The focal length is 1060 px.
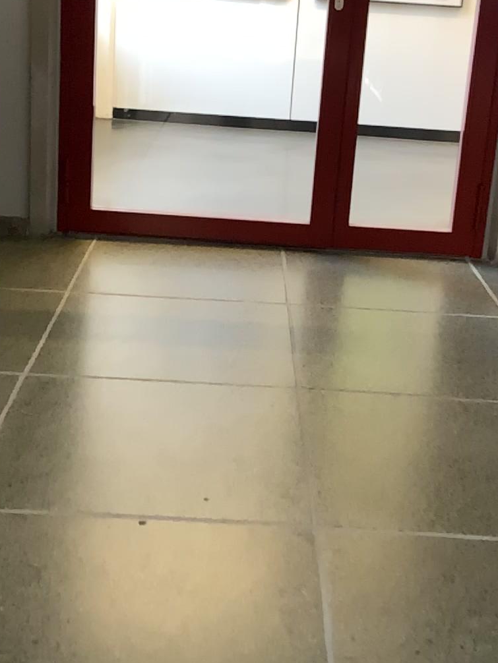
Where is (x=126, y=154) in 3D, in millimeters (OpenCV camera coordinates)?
(-560, -806, 4767)

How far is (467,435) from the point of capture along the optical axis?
2.62 metres

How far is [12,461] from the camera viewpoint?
2.36 meters

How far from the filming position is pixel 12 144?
3907mm

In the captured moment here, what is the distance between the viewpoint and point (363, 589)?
1.99 m

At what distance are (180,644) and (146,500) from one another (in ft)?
1.56

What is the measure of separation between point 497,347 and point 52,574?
1697 millimetres

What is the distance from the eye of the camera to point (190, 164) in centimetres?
468

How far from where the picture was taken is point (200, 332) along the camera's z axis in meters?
3.18

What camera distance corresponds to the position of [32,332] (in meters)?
3.07

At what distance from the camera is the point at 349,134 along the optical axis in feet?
13.1

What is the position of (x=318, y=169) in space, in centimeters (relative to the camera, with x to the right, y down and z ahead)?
(27, -62, 401)

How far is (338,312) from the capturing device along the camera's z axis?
3412 mm

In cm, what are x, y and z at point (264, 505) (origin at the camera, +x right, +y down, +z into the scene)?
(3, 36, 226)
